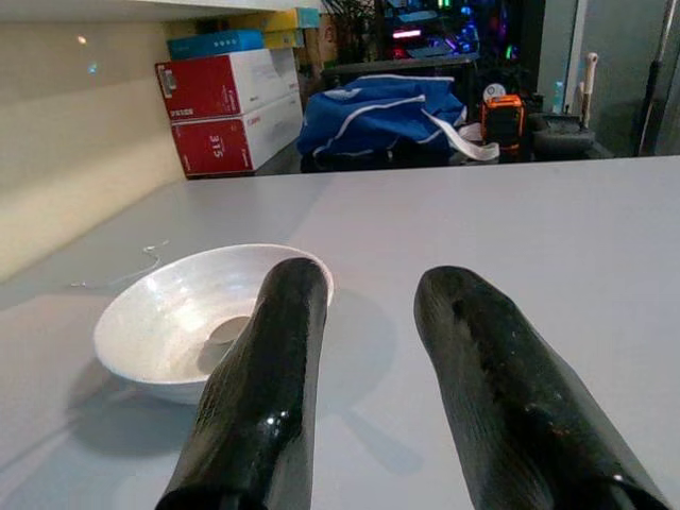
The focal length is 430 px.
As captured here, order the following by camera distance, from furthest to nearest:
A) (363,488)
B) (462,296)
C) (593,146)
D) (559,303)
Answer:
(593,146), (559,303), (363,488), (462,296)

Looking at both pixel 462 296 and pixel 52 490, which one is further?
pixel 52 490

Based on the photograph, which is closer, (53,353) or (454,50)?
(53,353)

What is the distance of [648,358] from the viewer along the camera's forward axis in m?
0.28

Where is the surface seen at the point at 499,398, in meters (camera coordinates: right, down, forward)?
(0.023, 0.021, 0.061)

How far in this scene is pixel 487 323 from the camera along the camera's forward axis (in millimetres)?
72

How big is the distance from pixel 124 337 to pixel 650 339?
36.0cm

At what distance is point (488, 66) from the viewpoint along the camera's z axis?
3.171 ft

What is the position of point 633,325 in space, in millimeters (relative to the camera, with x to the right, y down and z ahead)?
(210, 54, 305)

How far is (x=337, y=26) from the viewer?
47.34 inches

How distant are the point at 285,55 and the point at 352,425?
902 millimetres

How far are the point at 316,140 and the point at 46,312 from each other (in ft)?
1.82

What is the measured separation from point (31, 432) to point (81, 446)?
0.05m

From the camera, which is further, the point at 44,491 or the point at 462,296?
the point at 44,491

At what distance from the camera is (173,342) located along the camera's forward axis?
327mm

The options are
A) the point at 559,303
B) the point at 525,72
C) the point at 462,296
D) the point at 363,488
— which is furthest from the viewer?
the point at 525,72

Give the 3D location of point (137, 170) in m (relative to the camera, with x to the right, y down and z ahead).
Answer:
(-0.350, -0.138, 0.741)

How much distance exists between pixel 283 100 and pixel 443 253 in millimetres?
665

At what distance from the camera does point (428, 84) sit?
79.4 cm

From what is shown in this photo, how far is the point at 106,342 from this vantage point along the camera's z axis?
27.8cm

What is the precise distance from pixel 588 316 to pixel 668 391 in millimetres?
77

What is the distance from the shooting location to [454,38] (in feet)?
3.79

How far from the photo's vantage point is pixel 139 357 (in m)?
0.29
